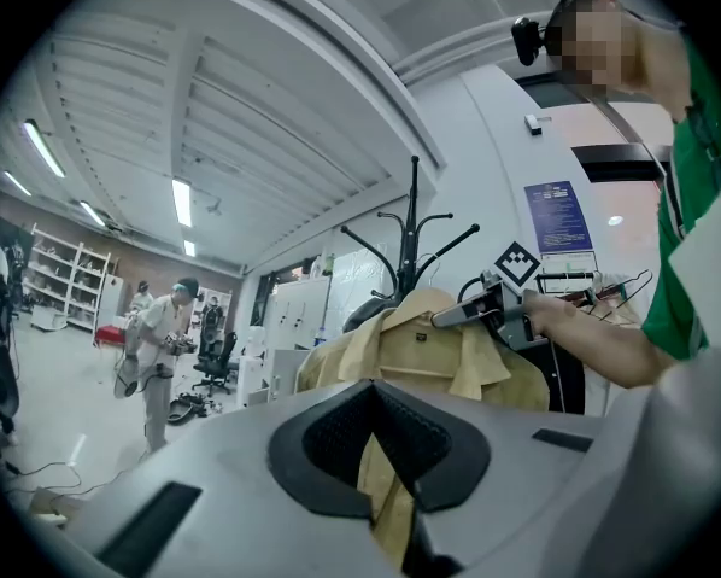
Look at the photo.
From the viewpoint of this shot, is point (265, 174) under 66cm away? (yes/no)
No
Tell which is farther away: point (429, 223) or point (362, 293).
point (429, 223)
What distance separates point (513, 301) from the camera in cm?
21
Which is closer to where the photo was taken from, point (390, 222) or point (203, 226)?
point (390, 222)
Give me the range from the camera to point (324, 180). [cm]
170
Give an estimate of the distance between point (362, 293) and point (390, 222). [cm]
94
